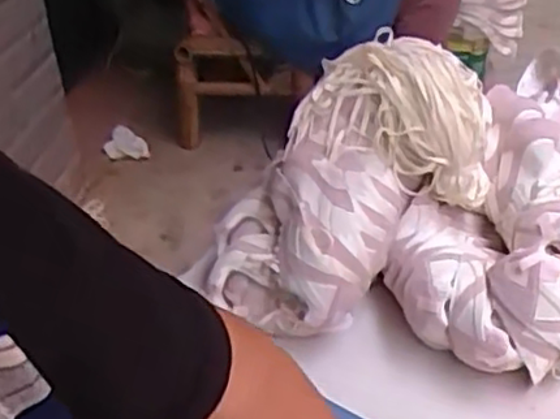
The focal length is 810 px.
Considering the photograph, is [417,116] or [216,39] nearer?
[417,116]

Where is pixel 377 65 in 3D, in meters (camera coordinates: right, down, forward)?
(0.139, -0.205, 1.159)

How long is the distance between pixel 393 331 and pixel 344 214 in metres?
0.24

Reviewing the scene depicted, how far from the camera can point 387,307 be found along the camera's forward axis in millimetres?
1271

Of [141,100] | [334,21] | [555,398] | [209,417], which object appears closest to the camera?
[209,417]

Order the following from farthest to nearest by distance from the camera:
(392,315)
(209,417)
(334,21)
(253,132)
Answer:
(253,132), (334,21), (392,315), (209,417)

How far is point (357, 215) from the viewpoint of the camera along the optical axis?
1.12m

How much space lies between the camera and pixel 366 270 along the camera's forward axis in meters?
1.13

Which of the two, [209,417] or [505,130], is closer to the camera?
[209,417]

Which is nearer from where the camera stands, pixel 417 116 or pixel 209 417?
pixel 209 417

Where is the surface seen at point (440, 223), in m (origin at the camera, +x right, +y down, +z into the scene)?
(0.250, 0.021, 1.246)

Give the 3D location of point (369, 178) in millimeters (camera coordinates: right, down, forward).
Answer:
(127, -44, 1151)

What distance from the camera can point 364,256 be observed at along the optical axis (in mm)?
1116

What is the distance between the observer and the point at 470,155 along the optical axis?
114.7 cm

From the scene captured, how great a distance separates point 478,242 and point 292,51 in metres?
0.54

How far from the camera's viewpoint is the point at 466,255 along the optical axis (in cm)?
115.2

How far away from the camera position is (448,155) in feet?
3.76

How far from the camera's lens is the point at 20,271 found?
276mm

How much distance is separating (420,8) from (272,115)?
14.22 inches

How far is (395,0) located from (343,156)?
0.41m

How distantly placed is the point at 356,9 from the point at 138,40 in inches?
23.31

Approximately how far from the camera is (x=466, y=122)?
113.4 centimetres

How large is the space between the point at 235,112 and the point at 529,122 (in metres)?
0.68
